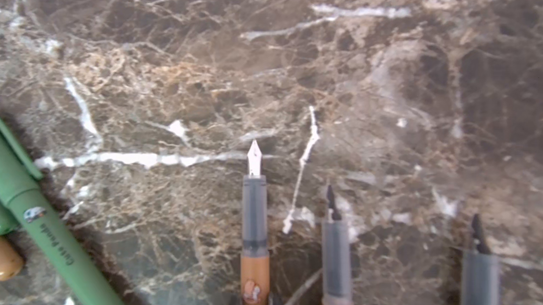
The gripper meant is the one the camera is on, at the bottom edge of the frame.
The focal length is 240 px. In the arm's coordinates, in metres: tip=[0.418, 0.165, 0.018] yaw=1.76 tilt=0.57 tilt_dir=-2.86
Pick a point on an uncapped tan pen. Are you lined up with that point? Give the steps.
Uncapped tan pen: pixel (254, 235)
Going straight down, the gripper lands at: (264, 292)
Error right in the picture ~ -0.004 m
Error up in the picture ~ 0.021 m
Picture right, in the arm's axes = (cos(yaw), sin(yaw)) = (cos(1.76), sin(1.76)) = (-0.188, 0.982)
Picture up, in the arm's axes = (-sin(yaw), cos(yaw)) = (-0.982, -0.188)
Move = error right * picture right + error up * picture up = -0.004 * (-0.188, 0.982) + 0.021 * (-0.982, -0.188) = (-0.020, -0.008) m
Goal = tip + move = (0.418, 0.165) + (-0.020, -0.008) = (0.398, 0.157) m
Distance to move = sqrt((-0.020)**2 + (-0.008)**2) = 0.022 m
Lined up (within 0.02 m)? 0.022 >= 0.02, so no
